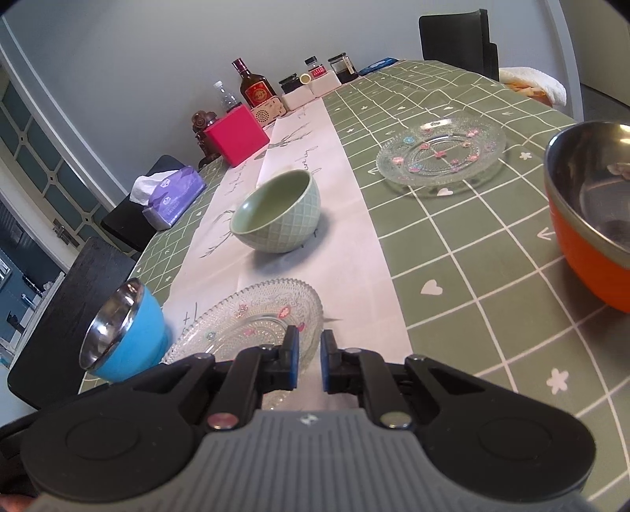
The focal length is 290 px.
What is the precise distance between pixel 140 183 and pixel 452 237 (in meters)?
0.683

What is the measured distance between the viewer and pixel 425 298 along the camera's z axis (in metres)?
0.188

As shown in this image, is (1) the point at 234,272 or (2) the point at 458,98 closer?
(1) the point at 234,272

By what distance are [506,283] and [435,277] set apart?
0.052 metres

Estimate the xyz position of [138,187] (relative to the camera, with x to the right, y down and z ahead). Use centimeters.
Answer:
(-41.5, -18.9, 61.2)

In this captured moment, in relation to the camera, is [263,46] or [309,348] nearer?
[309,348]

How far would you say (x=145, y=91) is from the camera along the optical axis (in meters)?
0.858

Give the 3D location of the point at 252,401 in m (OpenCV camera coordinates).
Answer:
(-0.014, 0.033, 0.065)

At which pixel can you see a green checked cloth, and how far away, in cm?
[473,256], 18.7 cm

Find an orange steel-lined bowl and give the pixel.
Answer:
(591, 221)

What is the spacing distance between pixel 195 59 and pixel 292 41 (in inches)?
13.62

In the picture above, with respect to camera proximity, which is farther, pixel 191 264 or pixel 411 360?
pixel 191 264

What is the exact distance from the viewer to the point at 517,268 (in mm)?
161

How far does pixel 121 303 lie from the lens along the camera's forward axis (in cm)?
31.2

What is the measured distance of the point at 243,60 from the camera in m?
0.818

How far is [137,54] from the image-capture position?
2.460ft

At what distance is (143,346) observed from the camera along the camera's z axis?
260mm

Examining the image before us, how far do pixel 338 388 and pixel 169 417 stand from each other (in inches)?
2.23

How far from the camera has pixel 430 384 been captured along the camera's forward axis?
0.226ft
